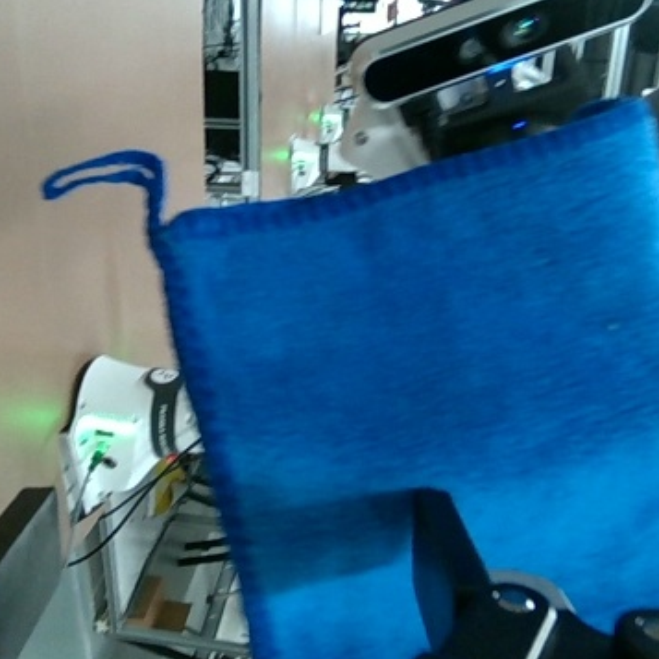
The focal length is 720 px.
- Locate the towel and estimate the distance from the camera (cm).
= (442, 373), 15.3 centimeters
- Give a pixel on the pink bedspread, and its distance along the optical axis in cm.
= Can't see any pink bedspread.
